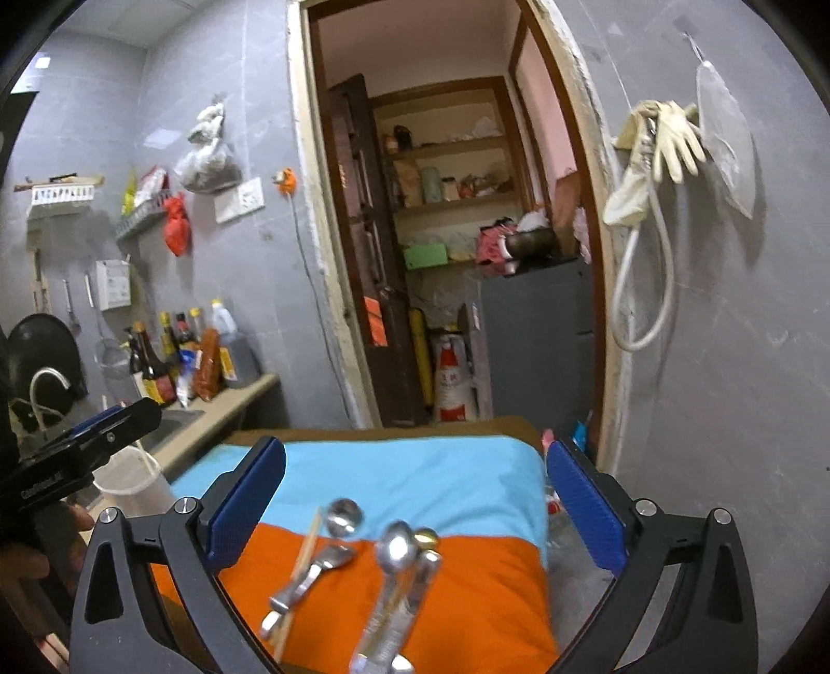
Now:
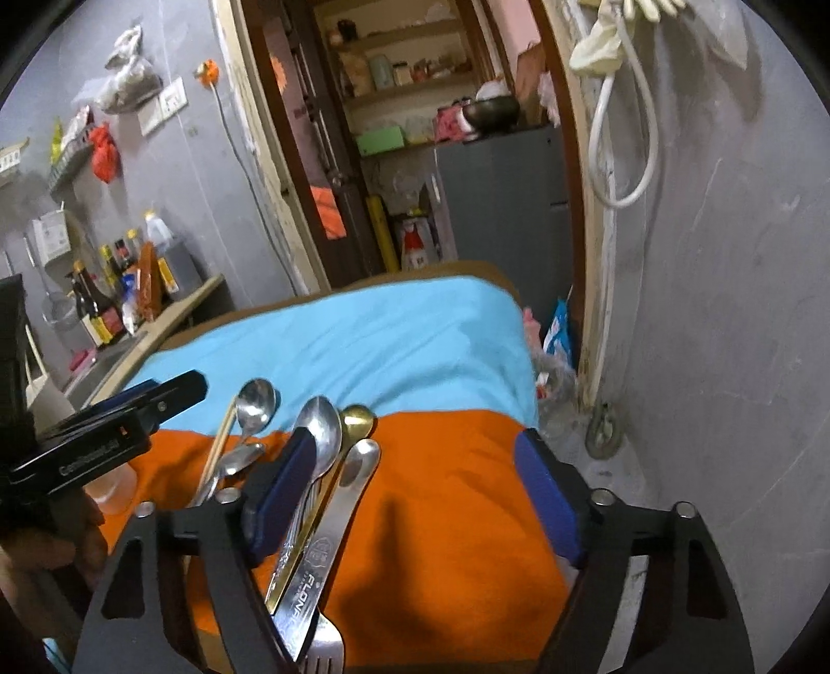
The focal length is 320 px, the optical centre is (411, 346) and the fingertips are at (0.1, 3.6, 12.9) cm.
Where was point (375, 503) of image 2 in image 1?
[439, 592]
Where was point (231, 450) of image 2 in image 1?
[321, 548]
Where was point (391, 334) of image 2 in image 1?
[449, 478]
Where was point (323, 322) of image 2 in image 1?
[396, 460]
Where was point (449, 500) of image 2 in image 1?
[487, 591]
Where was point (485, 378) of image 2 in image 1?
[514, 516]
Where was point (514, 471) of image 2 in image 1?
[530, 576]
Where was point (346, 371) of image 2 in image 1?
[416, 503]
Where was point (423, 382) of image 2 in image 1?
[472, 516]
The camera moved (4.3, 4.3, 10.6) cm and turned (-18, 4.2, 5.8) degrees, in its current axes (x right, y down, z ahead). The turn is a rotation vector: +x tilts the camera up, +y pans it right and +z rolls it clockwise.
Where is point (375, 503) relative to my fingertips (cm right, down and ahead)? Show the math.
Same point in image 1: (439, 592)
Lens distortion: too large to triangulate
Depth ≈ 15.8 cm
Right of the camera ≈ -2.0 cm
Down from the camera ≈ 8.5 cm
From the fingertips = (right, down, depth) − fingertips = (-2.0, 8.5, 15.8) − (0.1, 3.6, 12.9) = (-2.1, 4.9, 2.9) cm
Between the fingers? no
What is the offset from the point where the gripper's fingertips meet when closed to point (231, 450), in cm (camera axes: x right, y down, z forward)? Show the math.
Same point in image 1: (321, 548)
Lens distortion: too large to triangulate
Depth ≈ 21.1 cm
Right of the camera ≈ -14.1 cm
Down from the camera ≈ 8.1 cm
From the fingertips = (right, down, depth) − fingertips = (-14.1, 8.1, 21.1) − (0.1, 3.6, 12.9) = (-14.2, 4.5, 8.2) cm
Between the fingers? no
